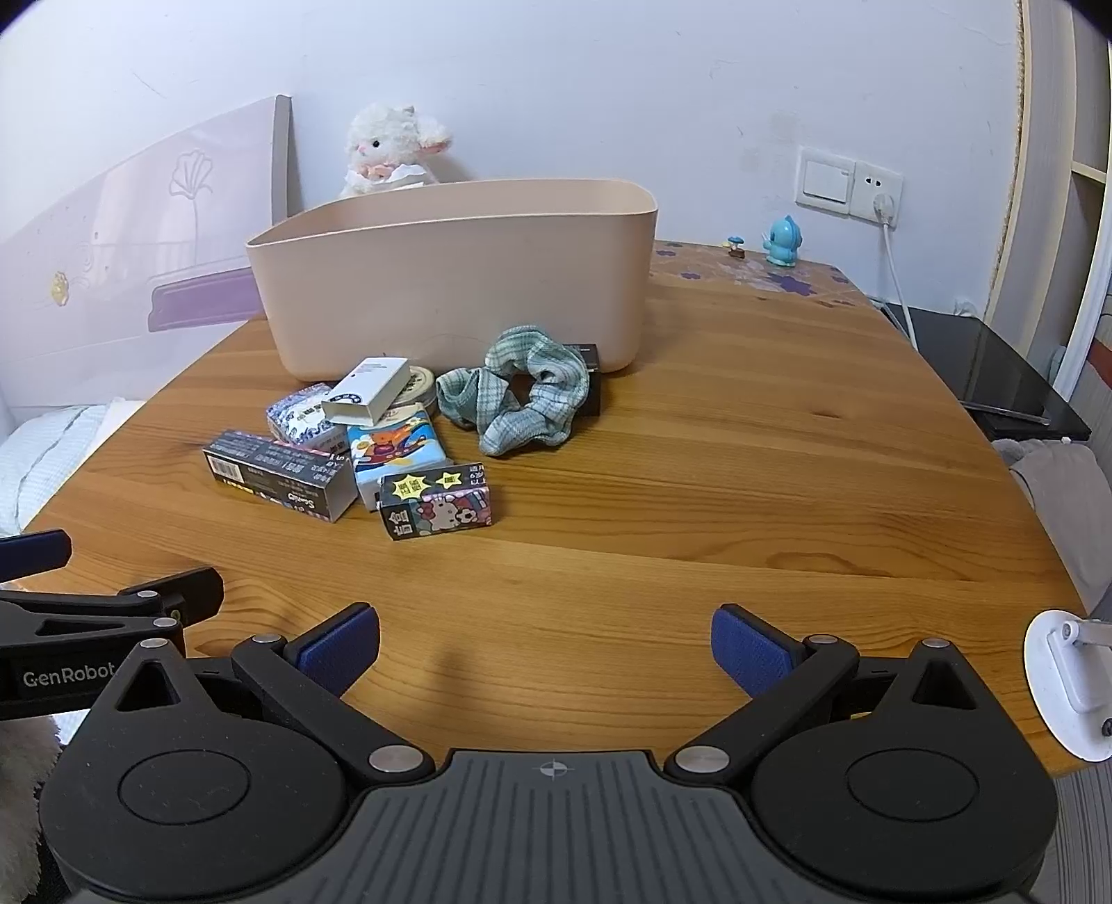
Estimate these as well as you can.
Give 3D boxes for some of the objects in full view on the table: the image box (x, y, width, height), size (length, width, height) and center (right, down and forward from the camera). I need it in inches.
blue cartoon box: [379, 463, 113, 77]; [2.0, 0.9, 0.9]; [-2.2, 1.0, 9.5] in

